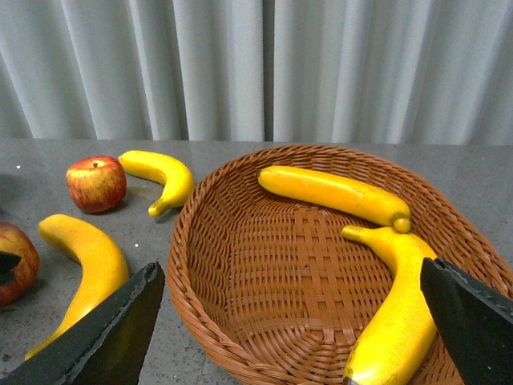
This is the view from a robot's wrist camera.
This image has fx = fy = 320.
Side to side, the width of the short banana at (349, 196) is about 3.9 centimetres.
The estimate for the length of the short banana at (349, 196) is 17.9 centimetres.
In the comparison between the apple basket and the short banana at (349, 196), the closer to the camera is the apple basket.
